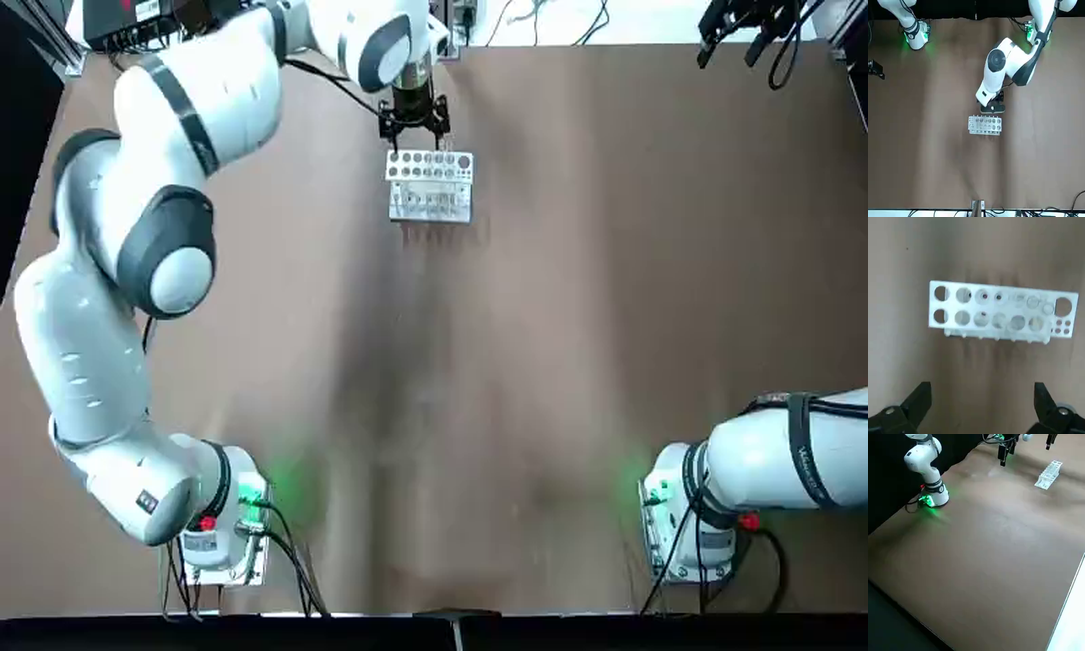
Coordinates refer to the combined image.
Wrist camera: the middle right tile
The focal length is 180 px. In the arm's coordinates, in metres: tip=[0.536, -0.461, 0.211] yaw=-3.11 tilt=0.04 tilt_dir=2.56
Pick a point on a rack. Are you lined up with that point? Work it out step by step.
Rack: at (1001, 311)
Where the gripper would land: (987, 336)
Gap right in the image ≈ 0.023 m
Gap up in the image ≈ 0.058 m
Image right, in the arm's axes = (cos(yaw), sin(yaw)) = (cos(-3.11), sin(-3.11)) = (-1.000, -0.032)
Image up, in the arm's axes = (-sin(yaw), cos(yaw)) = (0.032, -1.000)
Move = gap right × image right + gap up × image up = 0.023 × (-1.000, -0.032) + 0.058 × (0.032, -1.000) = (-0.021, -0.059) m
Goal = tip + move = (0.536, -0.461) + (-0.021, -0.059) = (0.515, -0.520) m
Length of the move = √((-0.021)² + (-0.059)²) = 0.063 m
Lined up (within 0.02 m)? 0.063 ≥ 0.02, so no
